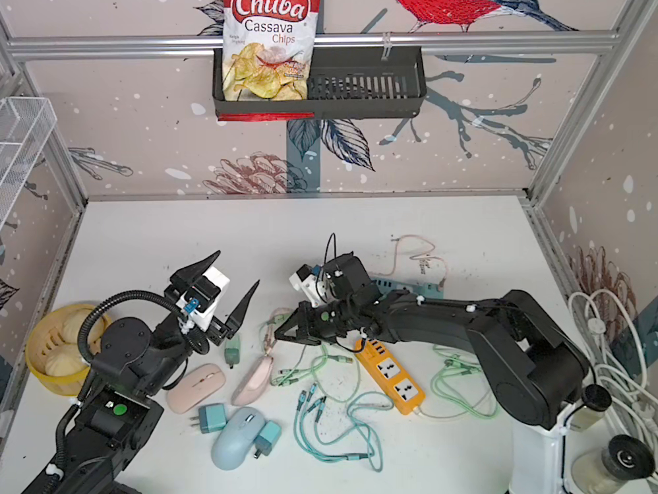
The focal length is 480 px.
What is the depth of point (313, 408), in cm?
88.2
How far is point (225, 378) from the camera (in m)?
0.919
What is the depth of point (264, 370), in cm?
86.8
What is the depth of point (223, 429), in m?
0.838
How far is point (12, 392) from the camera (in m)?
0.964
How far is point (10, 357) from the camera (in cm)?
98.6
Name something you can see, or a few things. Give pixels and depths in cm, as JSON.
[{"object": "teal charging cable", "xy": [358, 442], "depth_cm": 84.9}]
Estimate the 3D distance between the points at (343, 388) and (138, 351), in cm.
49.3
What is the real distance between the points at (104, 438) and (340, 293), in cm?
41.6
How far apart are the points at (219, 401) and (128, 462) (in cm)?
32.9
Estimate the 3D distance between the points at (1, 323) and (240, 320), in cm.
60.1
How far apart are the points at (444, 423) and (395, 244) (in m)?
0.416
